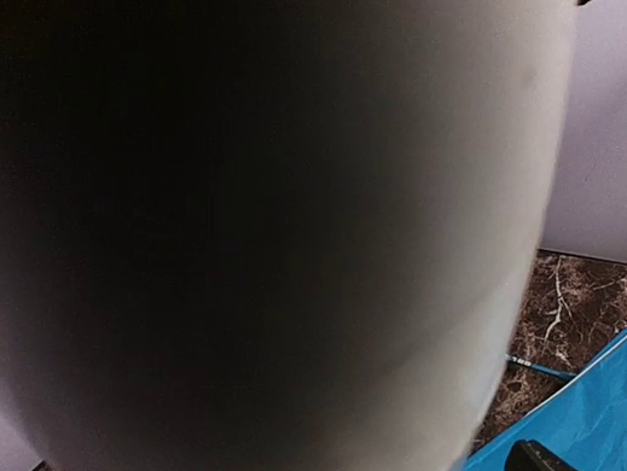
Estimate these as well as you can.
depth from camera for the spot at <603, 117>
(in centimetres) approx. 50.9 centimetres
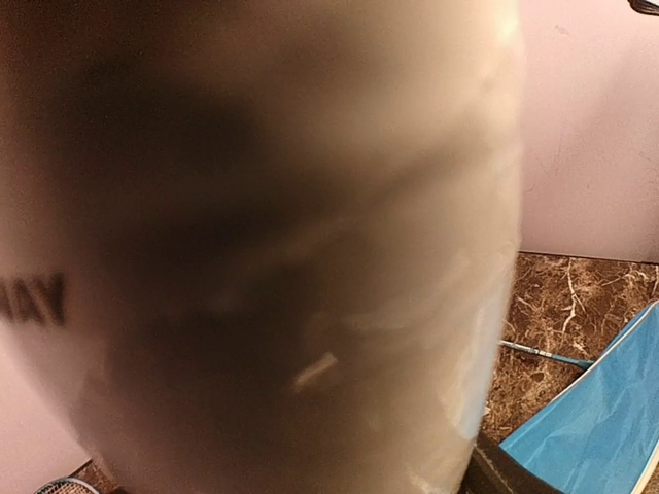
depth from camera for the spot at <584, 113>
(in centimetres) approx. 45.5 centimetres
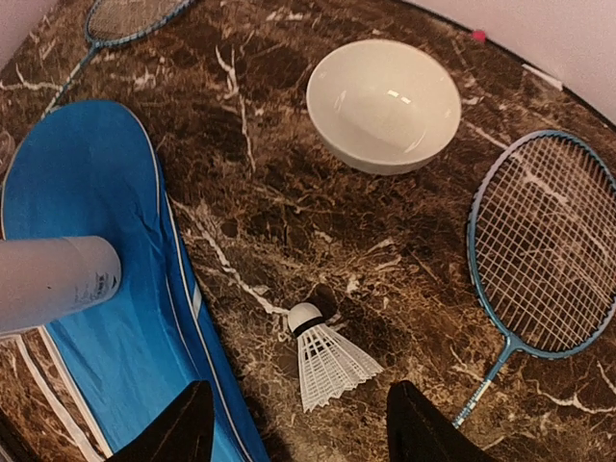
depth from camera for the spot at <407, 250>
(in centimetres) approx. 26.5 centimetres
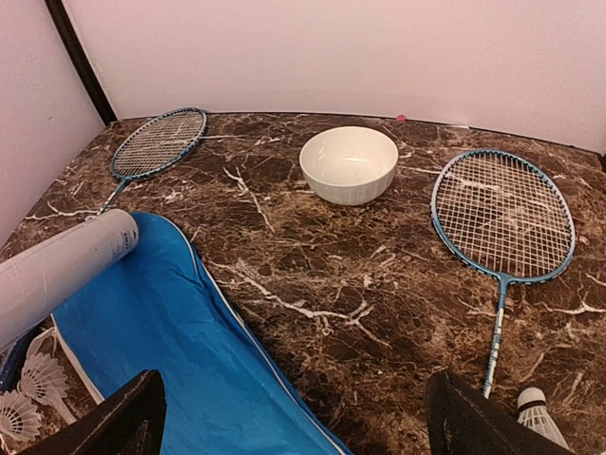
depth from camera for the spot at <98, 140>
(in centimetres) approx. 68.2 centimetres
